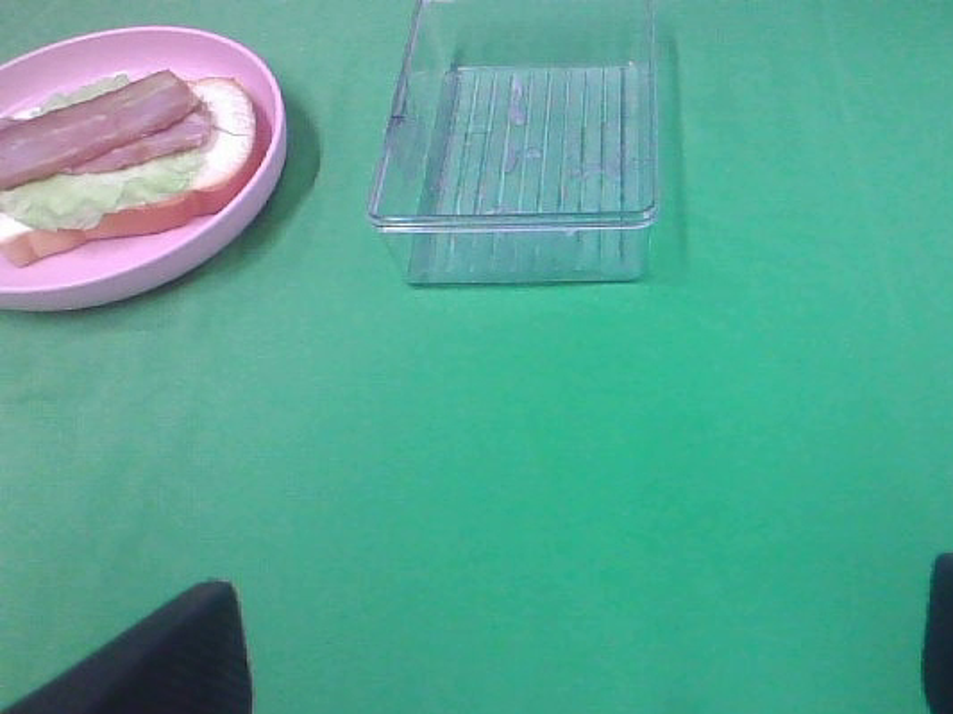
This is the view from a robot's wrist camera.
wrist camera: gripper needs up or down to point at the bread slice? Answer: up
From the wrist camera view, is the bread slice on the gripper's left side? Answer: yes
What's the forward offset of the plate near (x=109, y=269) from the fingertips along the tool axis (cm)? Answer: 35.2 centimeters
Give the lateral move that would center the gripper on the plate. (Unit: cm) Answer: 22.6 centimeters to the left
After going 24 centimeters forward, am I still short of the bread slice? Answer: yes
